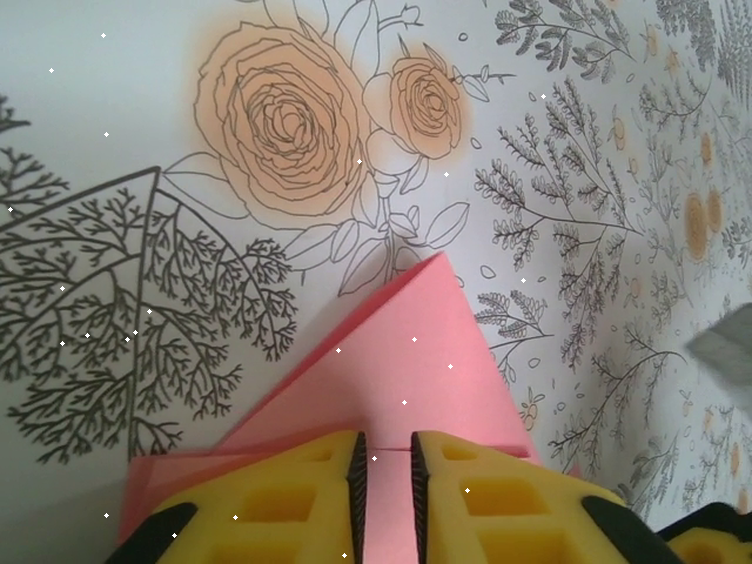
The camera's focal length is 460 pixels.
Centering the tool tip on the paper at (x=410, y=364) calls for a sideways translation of 0.5 centimeters right.
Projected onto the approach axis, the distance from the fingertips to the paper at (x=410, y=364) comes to 2.0 centimeters.
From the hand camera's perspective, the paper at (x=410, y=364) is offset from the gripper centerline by 0.7 centimeters up.
